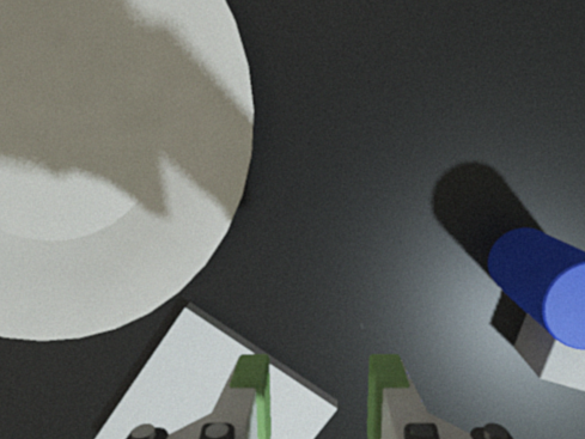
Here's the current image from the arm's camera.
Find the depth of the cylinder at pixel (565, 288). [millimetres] It's roughly 162 millimetres from the lens.
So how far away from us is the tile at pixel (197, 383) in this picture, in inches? About 9.7 inches.
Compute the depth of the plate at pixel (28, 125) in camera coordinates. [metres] Estimated at 0.235 metres.
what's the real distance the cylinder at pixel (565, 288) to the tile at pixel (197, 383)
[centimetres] approx 18.1 centimetres
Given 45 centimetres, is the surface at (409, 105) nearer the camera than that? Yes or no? yes
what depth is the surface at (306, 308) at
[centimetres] About 24.1 centimetres.
